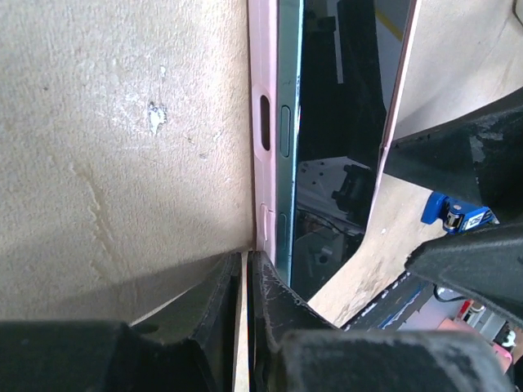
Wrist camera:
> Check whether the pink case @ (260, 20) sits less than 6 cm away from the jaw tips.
No.
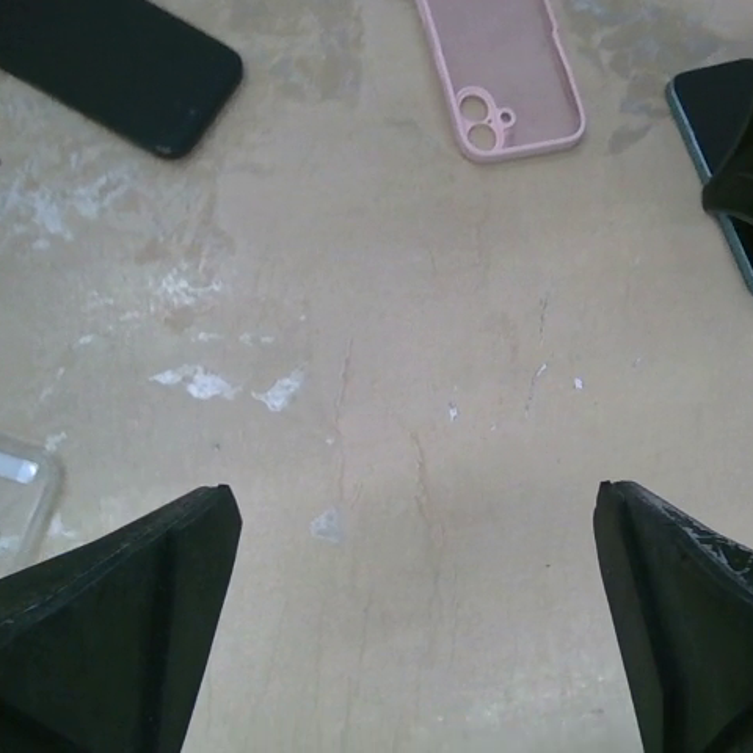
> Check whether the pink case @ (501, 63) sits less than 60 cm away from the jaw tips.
Yes.
